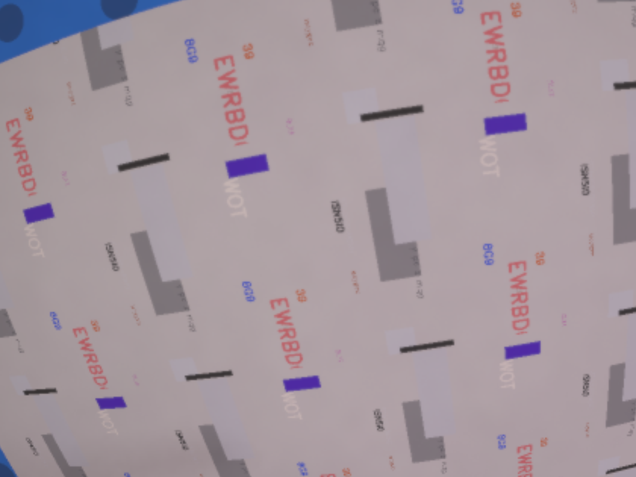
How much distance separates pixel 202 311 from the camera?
5.45 inches

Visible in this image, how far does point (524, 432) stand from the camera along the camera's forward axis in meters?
0.143

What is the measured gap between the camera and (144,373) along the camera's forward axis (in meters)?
0.147

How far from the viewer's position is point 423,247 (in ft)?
0.419

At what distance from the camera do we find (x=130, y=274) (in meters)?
0.137

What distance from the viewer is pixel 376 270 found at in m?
0.131
